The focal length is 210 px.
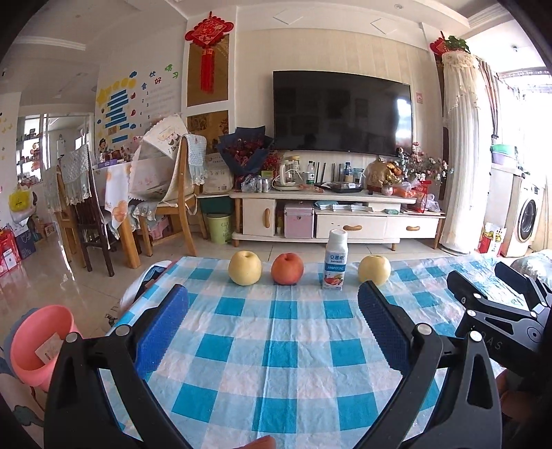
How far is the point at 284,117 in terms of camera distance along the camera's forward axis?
1.554 meters

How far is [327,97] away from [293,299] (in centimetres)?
162.0

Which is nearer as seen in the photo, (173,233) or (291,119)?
(291,119)

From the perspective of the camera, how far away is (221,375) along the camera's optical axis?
0.254m

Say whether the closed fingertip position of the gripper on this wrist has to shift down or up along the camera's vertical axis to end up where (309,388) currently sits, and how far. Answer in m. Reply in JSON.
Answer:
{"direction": "down", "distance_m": 0.197}

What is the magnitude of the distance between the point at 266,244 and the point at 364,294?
1628 mm

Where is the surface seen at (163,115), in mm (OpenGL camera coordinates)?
(-1105, 1107, -1718)

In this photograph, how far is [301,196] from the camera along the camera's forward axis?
1.504m

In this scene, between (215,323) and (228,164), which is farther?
(228,164)

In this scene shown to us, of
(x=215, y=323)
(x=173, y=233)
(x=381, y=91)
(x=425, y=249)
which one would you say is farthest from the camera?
(x=173, y=233)

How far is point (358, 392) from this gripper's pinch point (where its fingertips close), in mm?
252

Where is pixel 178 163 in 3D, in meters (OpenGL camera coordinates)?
(-0.643, 0.422, -1.298)

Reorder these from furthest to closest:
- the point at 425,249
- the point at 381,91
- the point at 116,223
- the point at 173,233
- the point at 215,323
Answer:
the point at 173,233 → the point at 425,249 → the point at 381,91 → the point at 116,223 → the point at 215,323

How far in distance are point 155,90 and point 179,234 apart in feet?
5.111

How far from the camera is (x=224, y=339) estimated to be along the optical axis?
12.90 inches

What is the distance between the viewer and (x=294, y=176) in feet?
5.260

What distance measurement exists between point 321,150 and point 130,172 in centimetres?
145.4

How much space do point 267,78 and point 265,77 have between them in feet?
0.080

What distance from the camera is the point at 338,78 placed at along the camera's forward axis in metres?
1.373

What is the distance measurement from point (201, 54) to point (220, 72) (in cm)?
32.4

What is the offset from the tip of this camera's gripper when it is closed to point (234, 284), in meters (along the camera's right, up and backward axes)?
(-0.092, -0.107, -0.359)

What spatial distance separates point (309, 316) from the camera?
38.3 centimetres

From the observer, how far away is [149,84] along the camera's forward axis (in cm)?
160.4

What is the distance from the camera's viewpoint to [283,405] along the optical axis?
207 mm

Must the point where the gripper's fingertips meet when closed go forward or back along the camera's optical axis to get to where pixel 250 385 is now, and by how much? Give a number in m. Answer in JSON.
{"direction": "forward", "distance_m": 0.110}

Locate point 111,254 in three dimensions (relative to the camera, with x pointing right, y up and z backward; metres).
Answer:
(-1.455, -0.264, -1.499)

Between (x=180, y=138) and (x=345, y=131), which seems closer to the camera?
(x=180, y=138)
